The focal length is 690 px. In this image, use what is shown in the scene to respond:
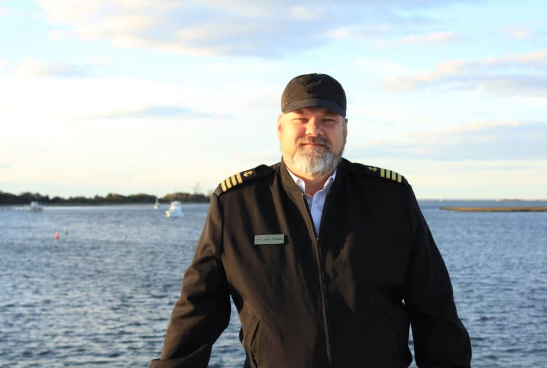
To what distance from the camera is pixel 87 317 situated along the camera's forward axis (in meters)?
19.8

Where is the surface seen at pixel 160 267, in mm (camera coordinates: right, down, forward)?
(-5426, 4038, 33469)

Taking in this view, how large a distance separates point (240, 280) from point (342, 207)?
542 mm

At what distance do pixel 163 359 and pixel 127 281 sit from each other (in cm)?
2575

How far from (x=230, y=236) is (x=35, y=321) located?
17644 millimetres

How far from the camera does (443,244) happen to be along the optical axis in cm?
5059

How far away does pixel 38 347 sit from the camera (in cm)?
1599

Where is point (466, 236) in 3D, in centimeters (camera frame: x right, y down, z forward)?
(1742, 471, 6281)

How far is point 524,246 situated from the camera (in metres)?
50.5

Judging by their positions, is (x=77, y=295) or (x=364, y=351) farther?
(x=77, y=295)

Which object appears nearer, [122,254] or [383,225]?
[383,225]

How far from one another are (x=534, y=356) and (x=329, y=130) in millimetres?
14213

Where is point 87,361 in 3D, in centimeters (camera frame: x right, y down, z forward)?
(-395, 376, 1471)

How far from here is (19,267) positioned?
115 feet

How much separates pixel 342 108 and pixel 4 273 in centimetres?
3225

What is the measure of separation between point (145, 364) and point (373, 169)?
40.1ft

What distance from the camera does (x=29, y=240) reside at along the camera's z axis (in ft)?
193

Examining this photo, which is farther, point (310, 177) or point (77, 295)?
point (77, 295)

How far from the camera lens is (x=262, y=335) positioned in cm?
288

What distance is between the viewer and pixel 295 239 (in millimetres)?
2922

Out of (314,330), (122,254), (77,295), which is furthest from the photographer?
(122,254)

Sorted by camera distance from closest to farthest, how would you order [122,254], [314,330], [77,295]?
1. [314,330]
2. [77,295]
3. [122,254]

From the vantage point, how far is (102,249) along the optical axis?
155 ft
